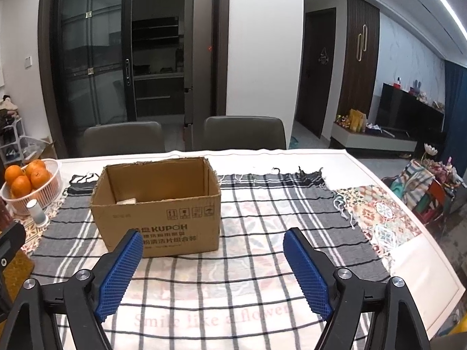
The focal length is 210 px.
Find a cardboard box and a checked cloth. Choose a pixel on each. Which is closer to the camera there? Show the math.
Cardboard box: pixel (175, 212), depth ≈ 34.4 cm
Checked cloth: pixel (227, 314), depth ≈ 30.5 cm
Compare the depths: 30.5 < 34.4
Answer: checked cloth
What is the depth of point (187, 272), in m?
0.379
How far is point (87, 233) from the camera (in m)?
0.441
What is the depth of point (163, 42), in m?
3.032
